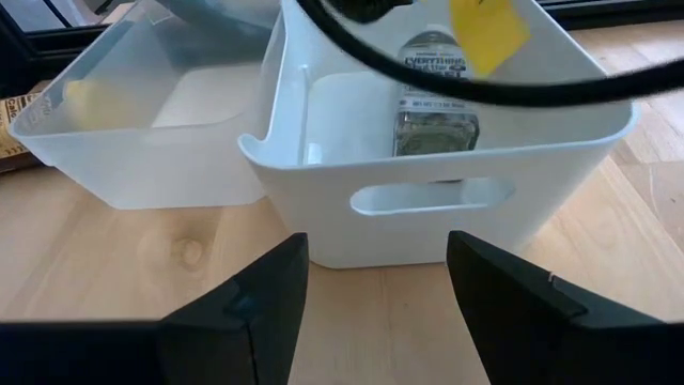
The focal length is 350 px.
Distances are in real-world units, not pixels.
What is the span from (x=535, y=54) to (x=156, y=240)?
8.90 inches

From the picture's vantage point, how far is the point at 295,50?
25.5cm

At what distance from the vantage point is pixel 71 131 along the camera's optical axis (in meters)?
0.198

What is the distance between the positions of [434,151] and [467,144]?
0.057 feet

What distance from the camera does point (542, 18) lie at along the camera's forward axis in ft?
0.534

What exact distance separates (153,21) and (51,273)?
205 millimetres

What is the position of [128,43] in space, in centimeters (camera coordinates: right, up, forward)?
(-15.5, 11.1, 25.2)

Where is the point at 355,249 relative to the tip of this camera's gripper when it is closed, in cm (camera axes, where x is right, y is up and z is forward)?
(-0.3, -0.7, 5.0)

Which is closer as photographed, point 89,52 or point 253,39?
point 89,52

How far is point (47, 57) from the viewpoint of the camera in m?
0.339

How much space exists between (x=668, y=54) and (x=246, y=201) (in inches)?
13.51

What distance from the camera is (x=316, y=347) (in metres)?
0.152

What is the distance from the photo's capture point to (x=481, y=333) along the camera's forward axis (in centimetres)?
8.4

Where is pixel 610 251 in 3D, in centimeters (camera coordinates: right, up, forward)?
(13.3, -2.8, 16.8)

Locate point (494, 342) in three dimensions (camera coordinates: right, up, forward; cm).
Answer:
(3.5, -3.4, 7.9)

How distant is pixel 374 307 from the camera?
0.162 meters

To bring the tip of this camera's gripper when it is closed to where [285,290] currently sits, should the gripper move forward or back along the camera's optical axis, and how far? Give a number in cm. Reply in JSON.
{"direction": "back", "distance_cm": 2.7}

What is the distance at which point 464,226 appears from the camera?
147mm

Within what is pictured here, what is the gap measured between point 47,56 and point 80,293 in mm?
290

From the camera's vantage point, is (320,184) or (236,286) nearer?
(236,286)

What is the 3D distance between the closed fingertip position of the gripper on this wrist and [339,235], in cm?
4.2

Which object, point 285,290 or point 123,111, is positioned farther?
point 123,111

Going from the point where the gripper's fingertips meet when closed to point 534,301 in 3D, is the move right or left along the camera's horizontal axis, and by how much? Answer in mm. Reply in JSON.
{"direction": "right", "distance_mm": 27}

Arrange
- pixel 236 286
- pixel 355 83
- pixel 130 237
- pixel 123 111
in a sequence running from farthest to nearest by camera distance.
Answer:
pixel 355 83 → pixel 123 111 → pixel 130 237 → pixel 236 286

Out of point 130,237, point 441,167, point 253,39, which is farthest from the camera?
point 253,39

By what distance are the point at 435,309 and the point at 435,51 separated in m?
0.154

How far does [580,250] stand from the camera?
17.0cm
